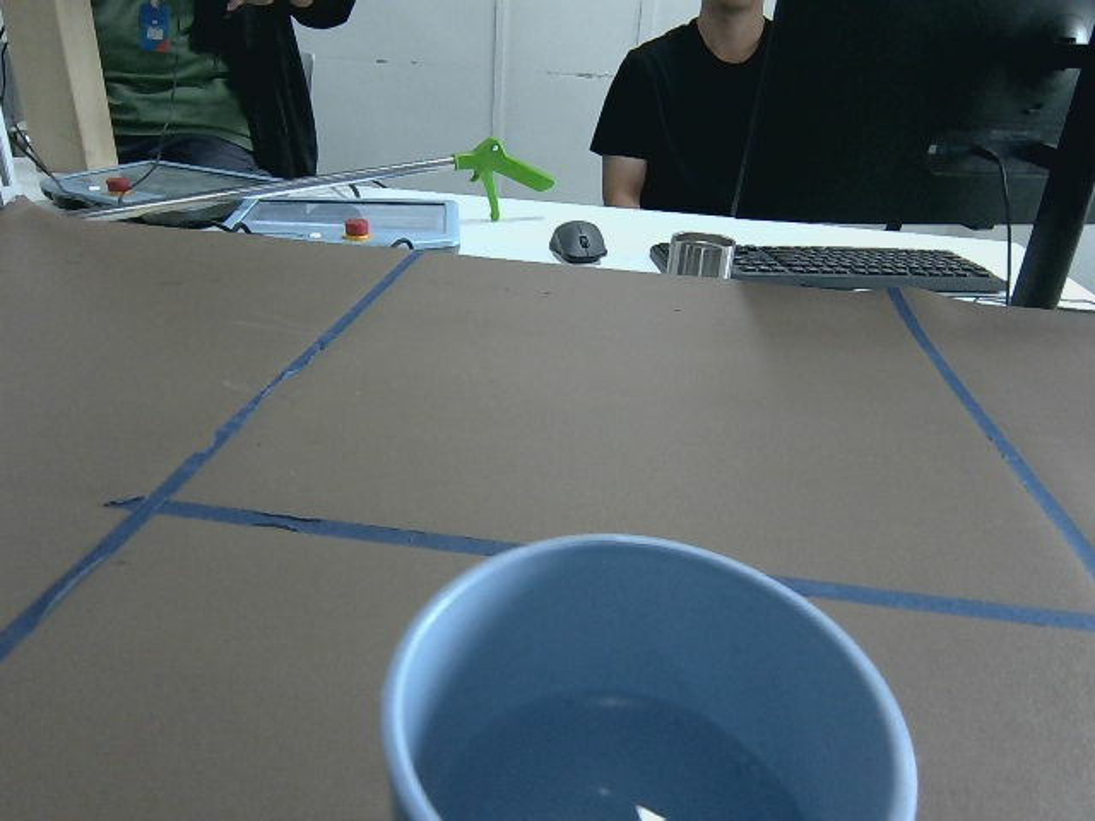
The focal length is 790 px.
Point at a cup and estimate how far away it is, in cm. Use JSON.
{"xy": [651, 719], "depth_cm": 16.3}
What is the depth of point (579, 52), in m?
2.350
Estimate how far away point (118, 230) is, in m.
0.689
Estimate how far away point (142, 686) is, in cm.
24.8
